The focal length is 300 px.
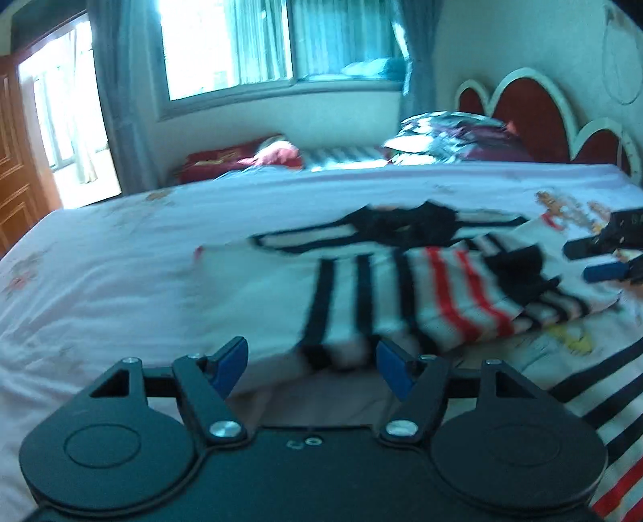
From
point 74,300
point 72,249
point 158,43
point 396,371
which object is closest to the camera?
point 396,371

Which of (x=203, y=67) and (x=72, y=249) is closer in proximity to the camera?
(x=72, y=249)

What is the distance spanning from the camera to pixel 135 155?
147.2cm

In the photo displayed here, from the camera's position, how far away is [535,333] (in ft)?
0.68

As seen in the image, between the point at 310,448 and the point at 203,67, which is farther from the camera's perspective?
the point at 203,67

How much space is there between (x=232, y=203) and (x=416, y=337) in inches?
14.33

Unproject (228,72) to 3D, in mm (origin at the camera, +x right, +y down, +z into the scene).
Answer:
(-566, -1314, 1574)

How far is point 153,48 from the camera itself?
1255 millimetres

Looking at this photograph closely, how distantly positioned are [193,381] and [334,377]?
14.0cm

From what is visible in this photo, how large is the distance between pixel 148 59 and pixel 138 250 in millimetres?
1759

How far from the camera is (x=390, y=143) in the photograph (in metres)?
1.40

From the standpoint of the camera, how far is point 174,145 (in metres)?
1.63

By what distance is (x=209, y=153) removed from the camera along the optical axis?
159.6 cm

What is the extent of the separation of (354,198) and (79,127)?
11.438 ft

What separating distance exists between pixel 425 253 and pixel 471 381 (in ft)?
0.74

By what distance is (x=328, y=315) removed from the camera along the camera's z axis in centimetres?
24.2

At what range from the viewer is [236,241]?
1.120ft

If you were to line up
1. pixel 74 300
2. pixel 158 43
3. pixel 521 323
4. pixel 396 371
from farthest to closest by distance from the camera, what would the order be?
1. pixel 158 43
2. pixel 74 300
3. pixel 521 323
4. pixel 396 371

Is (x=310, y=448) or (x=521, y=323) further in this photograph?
(x=521, y=323)

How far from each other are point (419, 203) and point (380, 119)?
1.65 metres

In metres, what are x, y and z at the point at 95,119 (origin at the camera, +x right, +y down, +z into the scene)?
(-2.321, -1.624, 2.210)

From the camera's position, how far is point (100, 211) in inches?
19.41

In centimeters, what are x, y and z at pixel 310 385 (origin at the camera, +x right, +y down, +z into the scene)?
(-0.3, 7.8, 19.8)
